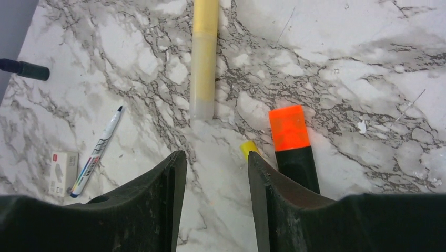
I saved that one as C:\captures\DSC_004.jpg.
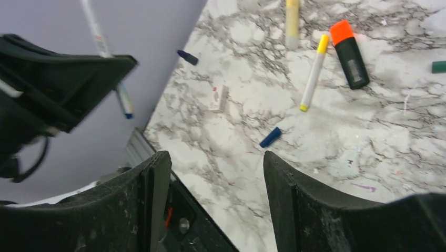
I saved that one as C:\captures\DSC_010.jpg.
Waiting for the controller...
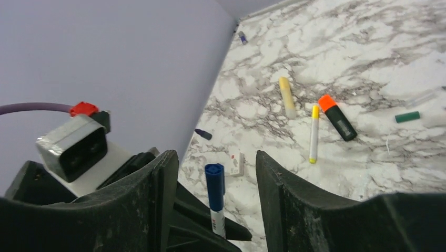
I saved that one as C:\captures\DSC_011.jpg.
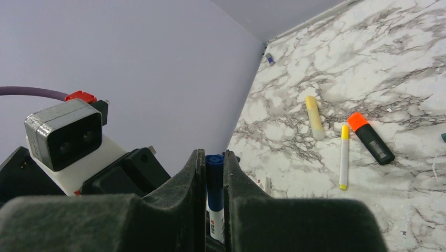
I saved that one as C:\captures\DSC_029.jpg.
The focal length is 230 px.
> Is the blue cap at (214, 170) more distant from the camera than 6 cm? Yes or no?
yes
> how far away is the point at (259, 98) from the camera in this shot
73.2 cm
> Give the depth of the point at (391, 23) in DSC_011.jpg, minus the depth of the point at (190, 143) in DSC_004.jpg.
21.9 cm
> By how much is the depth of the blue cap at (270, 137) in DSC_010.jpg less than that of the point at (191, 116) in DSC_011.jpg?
44.1 cm
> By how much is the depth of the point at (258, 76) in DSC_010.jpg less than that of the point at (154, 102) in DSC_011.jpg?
28.3 cm
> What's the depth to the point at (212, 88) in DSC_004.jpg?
20.6 cm
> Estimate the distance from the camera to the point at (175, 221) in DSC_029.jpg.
5.5 cm
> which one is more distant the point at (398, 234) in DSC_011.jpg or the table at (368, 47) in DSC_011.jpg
the table at (368, 47) in DSC_011.jpg
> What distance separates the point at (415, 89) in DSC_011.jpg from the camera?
37.1 cm
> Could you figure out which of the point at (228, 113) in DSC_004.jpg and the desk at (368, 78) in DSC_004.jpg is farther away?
the point at (228, 113) in DSC_004.jpg
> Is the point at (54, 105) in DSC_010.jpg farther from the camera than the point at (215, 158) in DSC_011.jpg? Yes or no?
no
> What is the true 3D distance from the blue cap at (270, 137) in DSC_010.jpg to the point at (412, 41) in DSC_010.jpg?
22.0 cm
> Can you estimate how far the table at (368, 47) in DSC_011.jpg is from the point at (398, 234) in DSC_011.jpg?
53.3 cm
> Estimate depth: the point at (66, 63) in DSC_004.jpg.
30.9 cm
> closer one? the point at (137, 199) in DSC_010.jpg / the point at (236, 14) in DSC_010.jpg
the point at (137, 199) in DSC_010.jpg
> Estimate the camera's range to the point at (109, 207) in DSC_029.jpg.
3.3 cm
